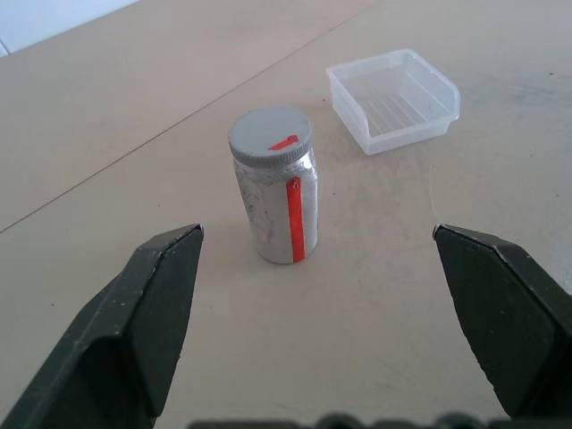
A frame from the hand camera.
(1) Give your best guess for how wide the cloudy grey jar is.
a: 15.8 cm
b: 4.8 cm
c: 8.7 cm
d: 2.6 cm
Solution: b
